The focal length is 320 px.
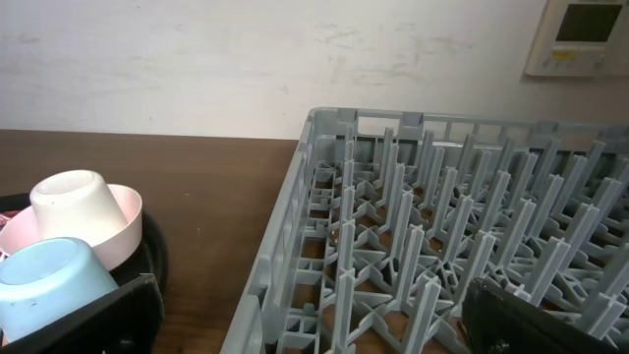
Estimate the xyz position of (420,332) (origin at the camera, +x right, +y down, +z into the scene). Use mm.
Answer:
(73, 106, 214)

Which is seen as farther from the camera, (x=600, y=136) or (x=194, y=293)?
(x=600, y=136)

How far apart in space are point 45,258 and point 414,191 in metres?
0.410

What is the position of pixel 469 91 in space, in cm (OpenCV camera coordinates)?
(28.0, -14.9, 56.3)

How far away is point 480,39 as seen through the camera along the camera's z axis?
0.521 m

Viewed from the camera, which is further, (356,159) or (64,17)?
(64,17)

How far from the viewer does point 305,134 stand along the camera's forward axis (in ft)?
1.244

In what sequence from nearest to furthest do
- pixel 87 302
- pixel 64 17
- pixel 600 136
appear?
pixel 87 302 < pixel 600 136 < pixel 64 17

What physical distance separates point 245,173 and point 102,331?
0.442 m

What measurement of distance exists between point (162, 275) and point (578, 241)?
1.396 ft

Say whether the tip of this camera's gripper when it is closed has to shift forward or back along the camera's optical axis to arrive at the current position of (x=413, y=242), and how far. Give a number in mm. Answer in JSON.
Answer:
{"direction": "forward", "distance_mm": 158}

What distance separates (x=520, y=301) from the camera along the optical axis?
0.245 ft

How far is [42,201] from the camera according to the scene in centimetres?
27.5

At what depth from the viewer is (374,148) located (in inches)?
19.03

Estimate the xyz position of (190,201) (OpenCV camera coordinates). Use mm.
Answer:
(-167, 35, 437)

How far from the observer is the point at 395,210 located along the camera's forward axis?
1.241 feet

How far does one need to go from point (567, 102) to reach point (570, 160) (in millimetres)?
201

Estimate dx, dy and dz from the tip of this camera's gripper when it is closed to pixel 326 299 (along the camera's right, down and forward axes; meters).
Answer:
(0.013, 0.073, 0.183)

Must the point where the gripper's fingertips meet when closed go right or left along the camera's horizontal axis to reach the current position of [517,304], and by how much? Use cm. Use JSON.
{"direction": "right", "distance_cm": 4.8}

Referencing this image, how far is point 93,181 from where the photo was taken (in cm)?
30.0

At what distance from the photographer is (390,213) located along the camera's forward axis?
38.0 cm

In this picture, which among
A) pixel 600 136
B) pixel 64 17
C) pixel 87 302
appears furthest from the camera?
pixel 64 17

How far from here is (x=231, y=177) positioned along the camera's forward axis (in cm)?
49.5

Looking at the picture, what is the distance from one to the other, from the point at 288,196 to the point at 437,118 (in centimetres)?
30.3

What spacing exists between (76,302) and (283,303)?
144 mm

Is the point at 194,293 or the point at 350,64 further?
the point at 350,64

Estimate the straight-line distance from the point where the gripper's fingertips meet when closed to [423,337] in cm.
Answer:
16.2
